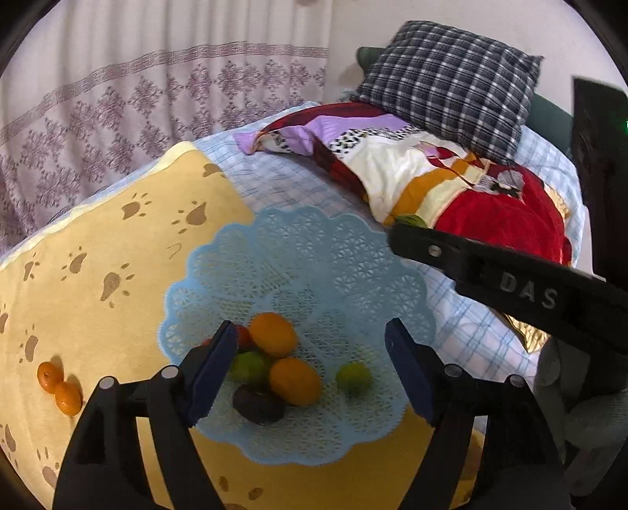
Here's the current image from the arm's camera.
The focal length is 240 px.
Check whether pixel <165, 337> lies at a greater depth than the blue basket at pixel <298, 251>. No
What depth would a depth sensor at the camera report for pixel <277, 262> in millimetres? 243 mm
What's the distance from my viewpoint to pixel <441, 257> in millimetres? 95 mm
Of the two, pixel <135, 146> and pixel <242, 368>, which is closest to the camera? Pixel <242, 368>
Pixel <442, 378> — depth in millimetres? 68 mm
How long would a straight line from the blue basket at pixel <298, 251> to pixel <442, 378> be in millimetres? 190 mm
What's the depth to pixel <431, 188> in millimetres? 288 mm
